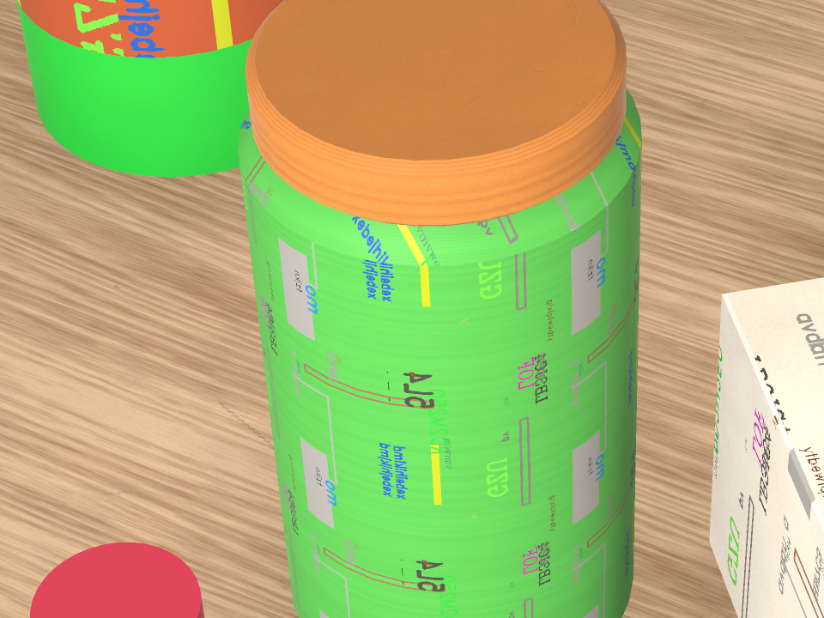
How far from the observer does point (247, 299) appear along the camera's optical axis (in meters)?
0.62

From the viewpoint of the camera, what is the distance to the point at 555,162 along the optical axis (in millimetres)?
429

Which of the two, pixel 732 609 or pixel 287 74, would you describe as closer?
pixel 287 74

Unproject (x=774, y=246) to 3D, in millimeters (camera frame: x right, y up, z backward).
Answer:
(94, 16, -628)

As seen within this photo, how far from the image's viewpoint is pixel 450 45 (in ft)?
1.47

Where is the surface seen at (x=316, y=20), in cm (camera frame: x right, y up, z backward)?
(-1.8, 5.4, -45.6)

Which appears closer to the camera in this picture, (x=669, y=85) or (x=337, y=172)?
(x=337, y=172)

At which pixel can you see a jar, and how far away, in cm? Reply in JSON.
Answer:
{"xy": [448, 303], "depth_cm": 43.8}

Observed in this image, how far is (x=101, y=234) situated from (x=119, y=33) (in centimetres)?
5.4

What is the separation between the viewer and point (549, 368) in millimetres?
456

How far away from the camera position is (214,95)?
2.116ft

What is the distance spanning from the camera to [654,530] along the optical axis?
0.56m

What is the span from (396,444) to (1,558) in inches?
5.36

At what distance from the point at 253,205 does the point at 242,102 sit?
202mm

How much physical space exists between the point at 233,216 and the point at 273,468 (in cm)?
9.5

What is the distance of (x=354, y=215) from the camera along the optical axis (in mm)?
433

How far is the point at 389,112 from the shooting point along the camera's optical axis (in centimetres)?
43.4

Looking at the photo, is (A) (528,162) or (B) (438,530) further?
(B) (438,530)
